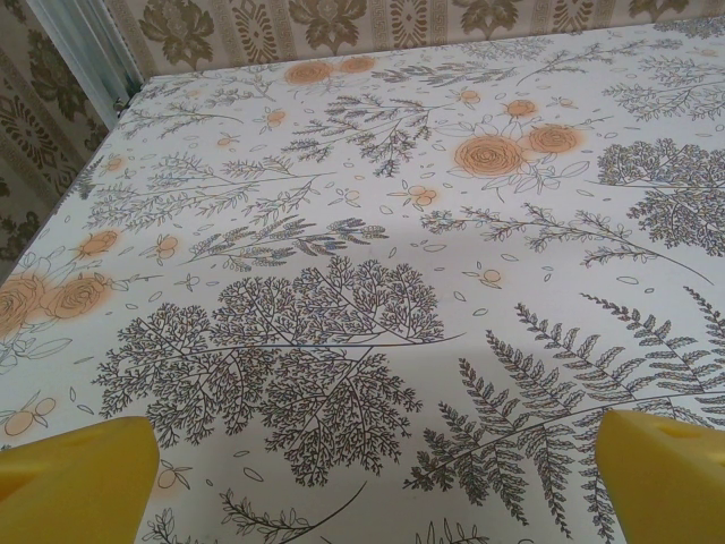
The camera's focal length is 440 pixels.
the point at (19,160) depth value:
34.0 centimetres.
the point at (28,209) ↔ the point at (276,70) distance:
22.7 centimetres.
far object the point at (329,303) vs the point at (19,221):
The point at (19,221).
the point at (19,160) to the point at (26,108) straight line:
4.5 centimetres.
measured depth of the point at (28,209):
34.4 centimetres.
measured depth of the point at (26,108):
35.0 centimetres.
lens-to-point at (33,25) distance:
36.0 centimetres.
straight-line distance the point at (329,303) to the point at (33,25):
36.9 centimetres.
